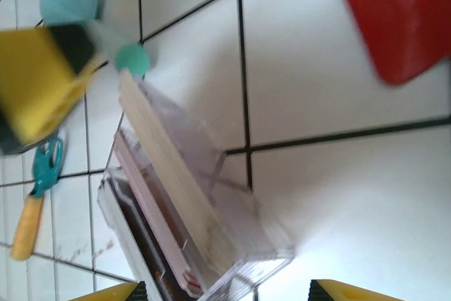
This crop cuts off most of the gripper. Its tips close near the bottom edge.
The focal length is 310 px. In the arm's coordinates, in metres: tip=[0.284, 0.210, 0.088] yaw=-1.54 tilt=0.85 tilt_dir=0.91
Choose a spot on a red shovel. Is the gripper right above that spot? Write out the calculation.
Red shovel: at (411, 31)
Where the gripper would land: (330, 255)
Gap right in the image: about 0.040 m
Gap up in the image: about 0.094 m
Image right, in the arm's axes = (cos(yaw), sin(yaw)) = (cos(-1.54), sin(-1.54)) = (0.031, -1.000)
Image up, in the arm's axes = (-sin(yaw), cos(yaw)) = (1.000, 0.031)
Move = gap right * image right + gap up * image up = 0.040 * (0.031, -1.000) + 0.094 * (1.000, 0.031) = (0.095, -0.037) m
Target = tip + move = (0.284, 0.210) + (0.095, -0.037) = (0.379, 0.173) m
Distance to move = sqrt(0.095^2 + (-0.037)^2) = 0.102 m
Lined up (within 0.02 m)? 0.102 >= 0.02, so no
